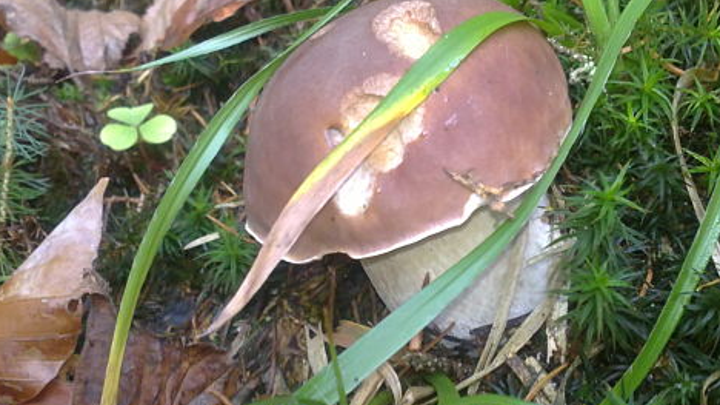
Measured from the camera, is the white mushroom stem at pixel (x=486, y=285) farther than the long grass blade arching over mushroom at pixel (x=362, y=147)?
yes
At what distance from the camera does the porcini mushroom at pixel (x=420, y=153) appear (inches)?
10.0 inches
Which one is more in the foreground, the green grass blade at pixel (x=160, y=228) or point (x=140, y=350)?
the green grass blade at pixel (x=160, y=228)
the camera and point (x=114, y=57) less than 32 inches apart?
yes
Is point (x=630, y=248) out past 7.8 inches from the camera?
yes
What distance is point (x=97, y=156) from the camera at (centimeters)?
36.9 centimeters
